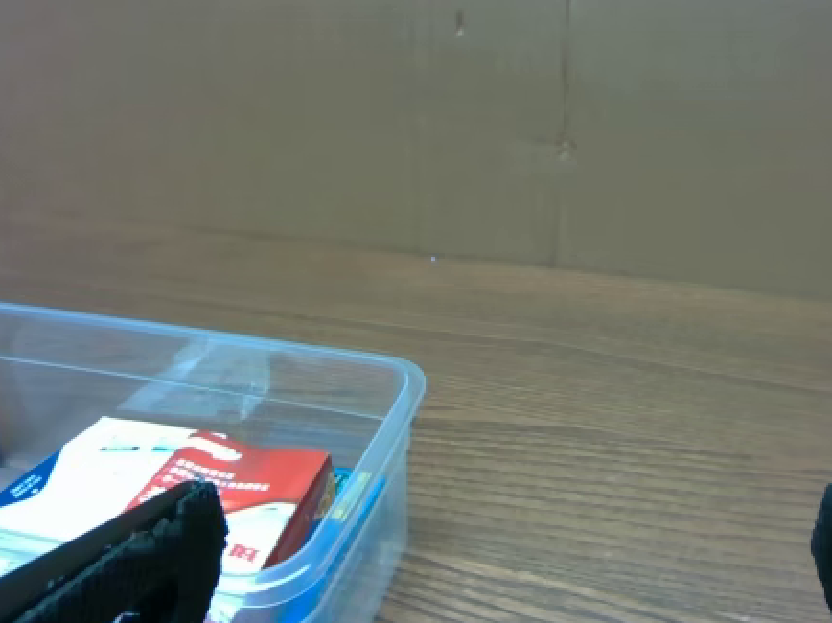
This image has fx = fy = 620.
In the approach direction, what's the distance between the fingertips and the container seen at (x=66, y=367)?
22.1cm

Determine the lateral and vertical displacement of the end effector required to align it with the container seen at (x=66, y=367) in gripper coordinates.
left 24.9cm, then down 11.2cm

